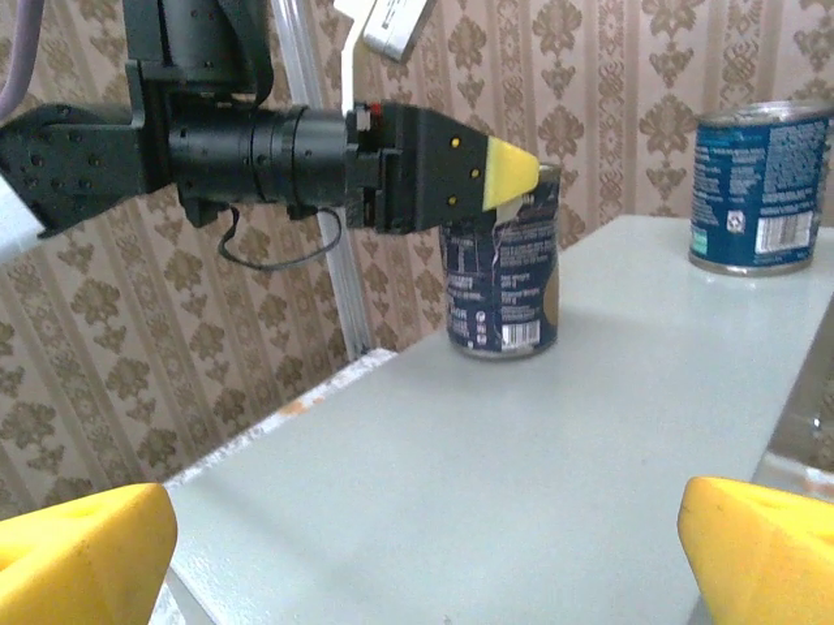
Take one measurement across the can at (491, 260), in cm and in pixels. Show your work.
Actual size: about 6.7 cm
Edge pixels: (442, 260), (556, 262)
Size in the image = sqrt((556 - 442)^2 + (262 - 260)^2) = 114 px
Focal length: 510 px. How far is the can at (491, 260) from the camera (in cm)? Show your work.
Depth = focal length * actual size / size in the image = 510 * 6.7 / 114 = 30.0 cm
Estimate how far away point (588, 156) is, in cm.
69.7
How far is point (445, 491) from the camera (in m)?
0.219
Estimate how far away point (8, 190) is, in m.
0.263
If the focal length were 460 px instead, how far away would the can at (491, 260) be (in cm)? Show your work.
Depth = focal length * actual size / size in the image = 460 * 6.7 / 114 = 27.0 cm
